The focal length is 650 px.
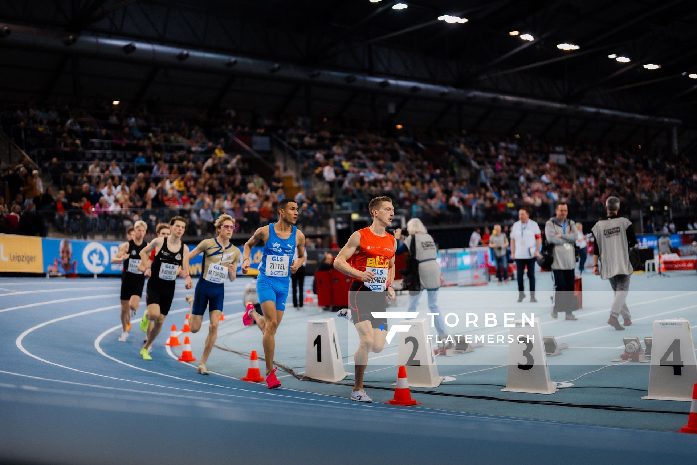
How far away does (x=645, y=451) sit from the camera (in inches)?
73.4

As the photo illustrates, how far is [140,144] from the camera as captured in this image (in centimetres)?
2591

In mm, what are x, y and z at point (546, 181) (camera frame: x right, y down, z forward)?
(11769, -3058, 38469)

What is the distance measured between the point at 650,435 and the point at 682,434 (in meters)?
0.15

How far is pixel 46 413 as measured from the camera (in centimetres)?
200

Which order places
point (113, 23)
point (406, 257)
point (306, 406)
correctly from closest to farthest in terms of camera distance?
point (306, 406) → point (406, 257) → point (113, 23)

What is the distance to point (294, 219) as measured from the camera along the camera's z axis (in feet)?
24.7

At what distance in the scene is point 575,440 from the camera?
1.92 metres

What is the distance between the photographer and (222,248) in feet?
28.6

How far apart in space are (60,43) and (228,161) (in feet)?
25.6

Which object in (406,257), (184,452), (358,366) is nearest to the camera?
(184,452)

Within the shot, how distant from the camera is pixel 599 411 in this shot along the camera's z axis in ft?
17.8

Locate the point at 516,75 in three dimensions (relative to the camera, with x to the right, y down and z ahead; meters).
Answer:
(11.21, -10.46, 43.03)

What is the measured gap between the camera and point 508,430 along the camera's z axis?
77.6 inches

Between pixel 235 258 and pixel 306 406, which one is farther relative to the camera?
pixel 235 258

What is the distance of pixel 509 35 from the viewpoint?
37.4m

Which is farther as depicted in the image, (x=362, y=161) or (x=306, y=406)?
(x=362, y=161)

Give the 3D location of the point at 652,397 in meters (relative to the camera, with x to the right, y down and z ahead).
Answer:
(2.69, 1.46, 5.72)

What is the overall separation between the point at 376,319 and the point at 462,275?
15.3 metres

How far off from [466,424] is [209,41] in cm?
3082

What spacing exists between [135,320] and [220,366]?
6.17 meters

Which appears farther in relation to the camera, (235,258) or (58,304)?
(58,304)

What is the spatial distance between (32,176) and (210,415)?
20.0m
